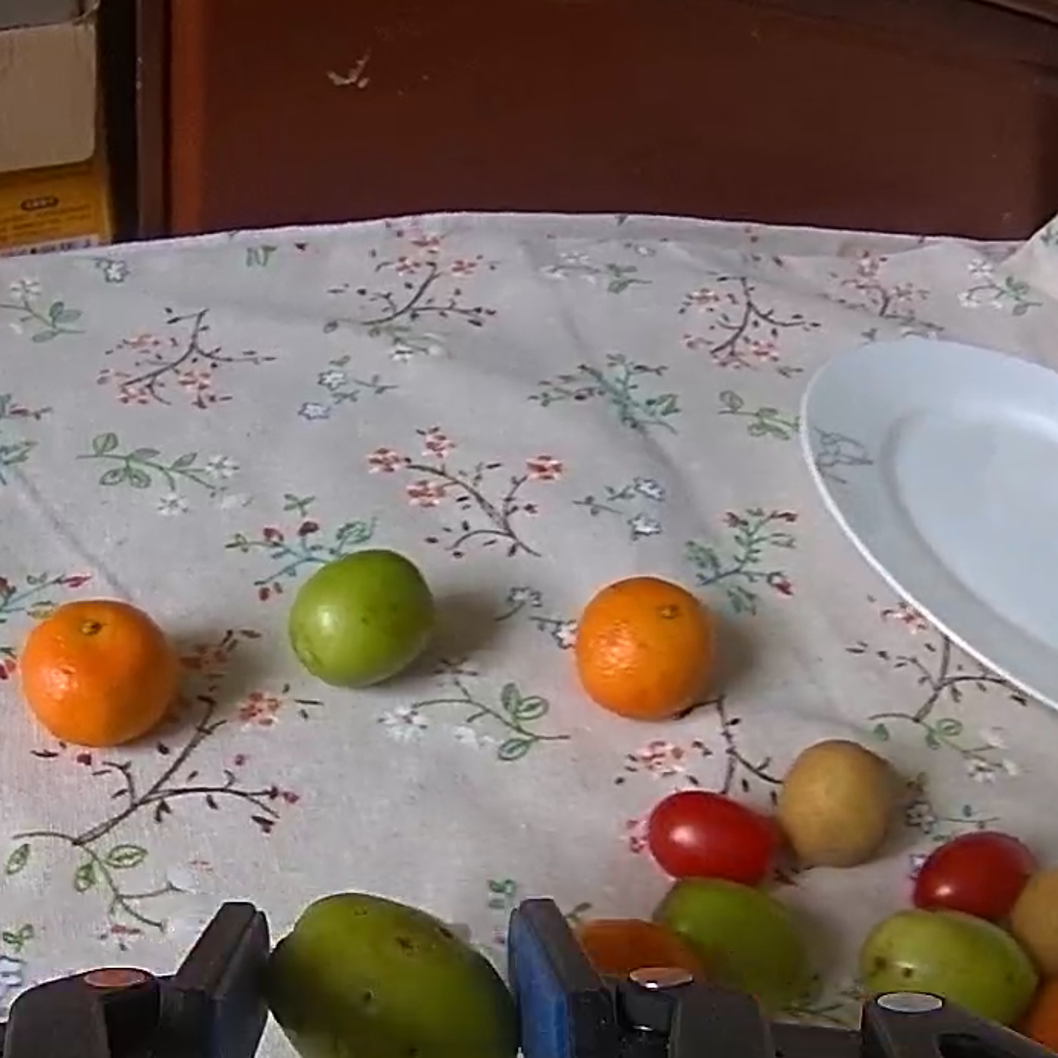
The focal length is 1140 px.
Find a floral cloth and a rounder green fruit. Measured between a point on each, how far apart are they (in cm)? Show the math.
Floral cloth: pixel (551, 408), depth ~ 34.5 cm
Rounder green fruit: pixel (364, 615), depth ~ 24.6 cm
Difference across the image ~ 8.6 cm
Depth difference = 34.5 - 24.6 = 9.9 cm
Total distance = sqrt(difference across the image**2 + depth difference**2) = sqrt(8.6**2 + 9.9**2) = 13.1 cm
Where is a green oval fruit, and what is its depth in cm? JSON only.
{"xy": [373, 988], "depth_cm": 13.8}
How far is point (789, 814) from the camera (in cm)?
22.7
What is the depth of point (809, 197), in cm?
44.3
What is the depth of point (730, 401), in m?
0.366
